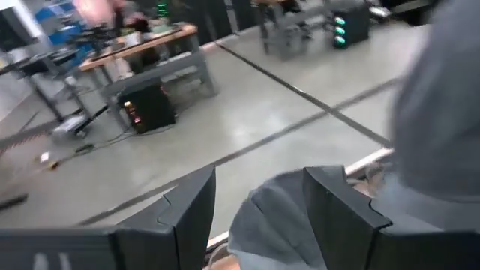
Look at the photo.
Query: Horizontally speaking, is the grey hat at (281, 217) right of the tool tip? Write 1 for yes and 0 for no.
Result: 1
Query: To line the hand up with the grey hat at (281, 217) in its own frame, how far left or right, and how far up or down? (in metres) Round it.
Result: 0.05 metres right, 0.17 metres down
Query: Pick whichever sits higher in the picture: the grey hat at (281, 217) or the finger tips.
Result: the finger tips
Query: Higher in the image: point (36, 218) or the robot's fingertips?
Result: the robot's fingertips
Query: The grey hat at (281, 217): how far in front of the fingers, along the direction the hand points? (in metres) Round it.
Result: 0.19 metres
